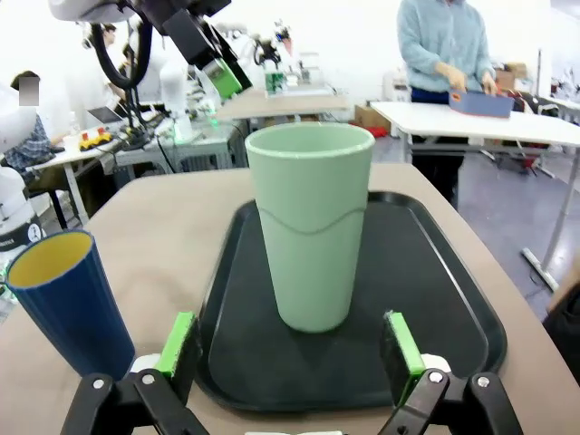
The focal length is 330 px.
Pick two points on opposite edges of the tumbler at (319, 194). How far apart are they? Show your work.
Actual size: about 17.0 cm
Opposite edges: (306, 122), (343, 321)
Size in pixels = sqrt((343 - 306)^2 + (321 - 122)^2) = 202 px
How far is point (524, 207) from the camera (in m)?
2.344
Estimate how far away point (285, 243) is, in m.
0.224
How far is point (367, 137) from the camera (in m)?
0.221
